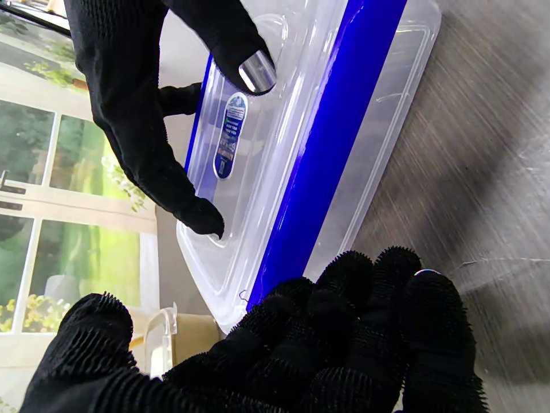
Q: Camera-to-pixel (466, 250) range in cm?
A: Around 14.0 cm.
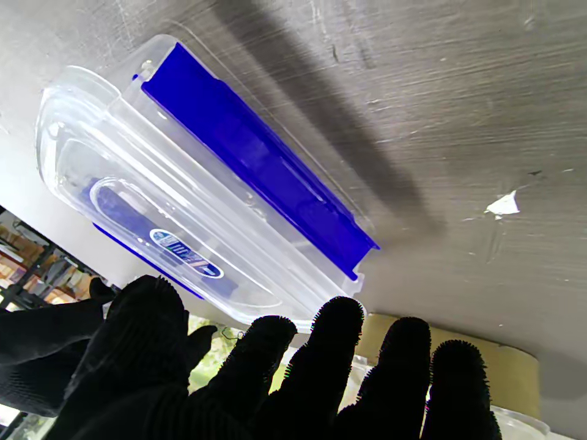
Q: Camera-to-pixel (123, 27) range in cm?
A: Around 18.3 cm.
